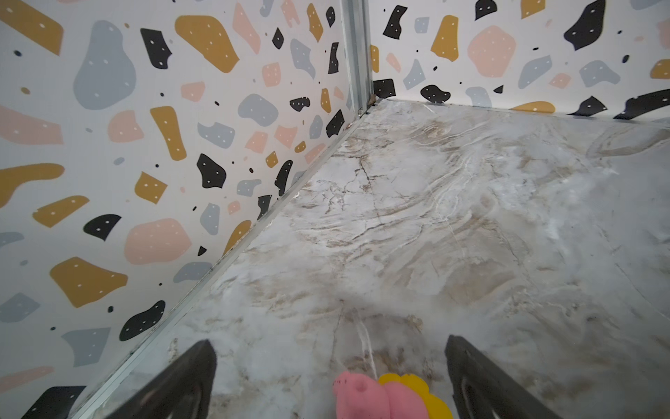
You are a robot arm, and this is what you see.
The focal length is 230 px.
Checking the spot at <122, 54> against the spot at <114, 357>, the farther from the camera turns out to be the spot at <114, 357>.
The camera is separated from the spot at <555, 256> by nineteen centimetres.
The range from the camera to the spot at <514, 245> is twenty-one centimetres.
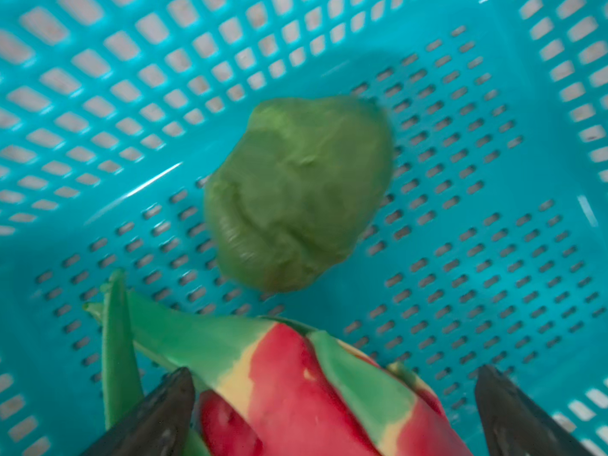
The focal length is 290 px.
Checking the spot at <19, 86> against the spot at <138, 114>, the farther from the camera turns out to be the spot at <138, 114>.
The camera is separated from the spot at <577, 388> by sixteen centimetres.
The range from the camera to the spot at <427, 65> is sixteen centimetres.
